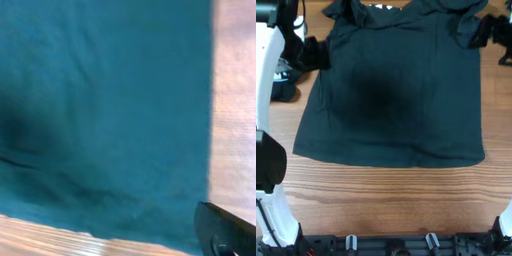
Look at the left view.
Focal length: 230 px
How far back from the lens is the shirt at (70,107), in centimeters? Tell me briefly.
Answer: The shirt at (70,107) sits 32.2 cm from the camera.
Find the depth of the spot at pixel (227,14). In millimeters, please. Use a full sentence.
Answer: The z-distance from the camera to the spot at pixel (227,14) is 239 mm.
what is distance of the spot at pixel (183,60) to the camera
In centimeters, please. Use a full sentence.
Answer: Looking through the camera, the spot at pixel (183,60) is about 26.4 cm away.
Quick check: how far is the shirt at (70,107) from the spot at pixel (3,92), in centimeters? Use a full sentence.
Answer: Taking depth into account, the shirt at (70,107) and the spot at pixel (3,92) are 12.5 cm apart.
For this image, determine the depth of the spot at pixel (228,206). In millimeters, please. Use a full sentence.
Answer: Looking through the camera, the spot at pixel (228,206) is about 310 mm away.
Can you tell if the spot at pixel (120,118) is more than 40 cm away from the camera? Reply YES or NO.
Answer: NO
